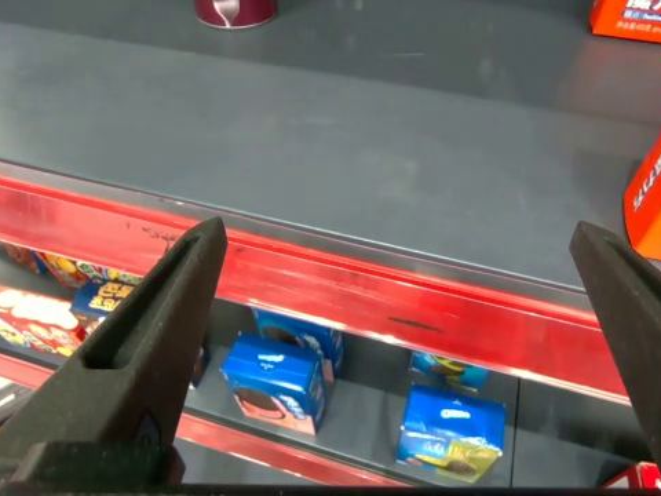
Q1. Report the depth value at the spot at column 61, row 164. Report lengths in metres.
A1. 0.223 metres

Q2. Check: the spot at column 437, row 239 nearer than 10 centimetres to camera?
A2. no

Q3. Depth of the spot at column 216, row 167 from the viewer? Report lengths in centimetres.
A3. 21.8 centimetres

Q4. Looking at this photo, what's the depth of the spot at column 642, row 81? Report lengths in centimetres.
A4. 25.2 centimetres

